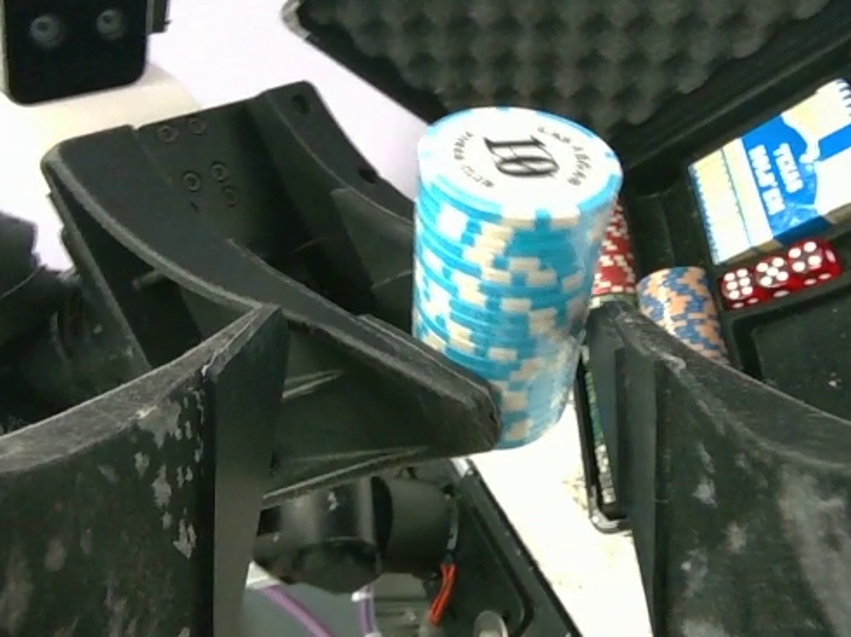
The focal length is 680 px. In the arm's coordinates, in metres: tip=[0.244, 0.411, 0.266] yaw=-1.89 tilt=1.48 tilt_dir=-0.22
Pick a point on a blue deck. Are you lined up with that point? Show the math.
Blue deck: pixel (789, 173)
Going straight down, the gripper lands at: (446, 318)
Error right in the image ≈ 0.009 m
Error up in the image ≈ 0.142 m
Image right, in the arm's axes = (cos(yaw), sin(yaw)) = (cos(-1.89), sin(-1.89)) = (-0.314, -0.949)
Image up, in the arm's axes = (-sin(yaw), cos(yaw)) = (0.949, -0.314)
Move = error right * image right + error up * image up = 0.009 * (-0.314, -0.949) + 0.142 * (0.949, -0.314) = (0.132, -0.053) m
Target = tip + move = (0.244, 0.411) + (0.132, -0.053) = (0.376, 0.358) m
Length of the move = sqrt(0.132^2 + (-0.053)^2) = 0.142 m
Lined up (within 0.02 m)? 0.142 >= 0.02, so no
